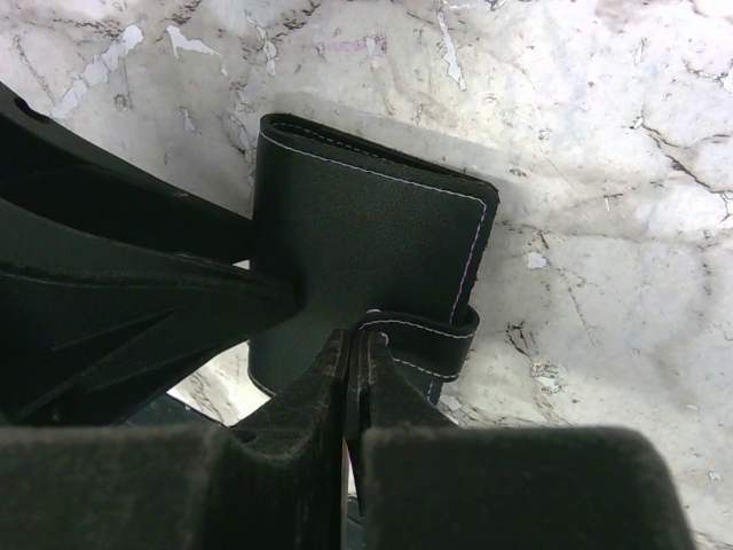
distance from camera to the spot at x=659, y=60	11.3 cm.
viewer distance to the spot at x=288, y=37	14.6 cm.
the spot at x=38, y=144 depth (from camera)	12.8 cm.
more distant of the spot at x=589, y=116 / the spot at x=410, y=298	The spot at x=410, y=298.
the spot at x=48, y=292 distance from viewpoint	11.5 cm.
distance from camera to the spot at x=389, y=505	3.1 cm.
